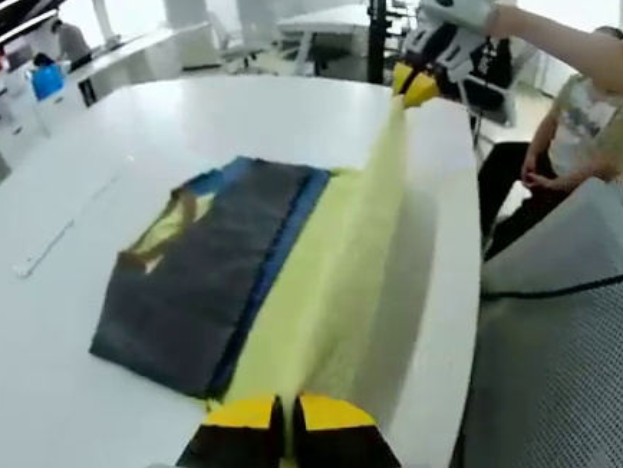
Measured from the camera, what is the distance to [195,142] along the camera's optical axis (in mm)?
501

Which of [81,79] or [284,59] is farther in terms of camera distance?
[284,59]

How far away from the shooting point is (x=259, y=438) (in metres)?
0.073

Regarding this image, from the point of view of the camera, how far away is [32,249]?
1.122 feet

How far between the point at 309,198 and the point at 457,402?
27.4 cm

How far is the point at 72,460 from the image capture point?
0.499 feet

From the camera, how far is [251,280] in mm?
284

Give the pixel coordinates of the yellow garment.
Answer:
[319,303]

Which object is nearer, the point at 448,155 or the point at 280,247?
the point at 280,247

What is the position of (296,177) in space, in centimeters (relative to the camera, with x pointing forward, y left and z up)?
(39.5, 1.9, 7.5)

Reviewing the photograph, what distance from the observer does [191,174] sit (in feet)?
1.408

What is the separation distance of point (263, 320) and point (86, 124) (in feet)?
2.891

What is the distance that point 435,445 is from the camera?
0.180 m

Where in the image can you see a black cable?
(609, 282)

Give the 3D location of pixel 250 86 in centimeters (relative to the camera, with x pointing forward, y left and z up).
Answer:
(69.3, 14.4, 37.3)

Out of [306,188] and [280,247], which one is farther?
[306,188]

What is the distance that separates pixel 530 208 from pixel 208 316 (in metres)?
1.126

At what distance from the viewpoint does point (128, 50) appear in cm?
221.1

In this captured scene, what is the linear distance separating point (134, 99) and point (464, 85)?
1.580 m
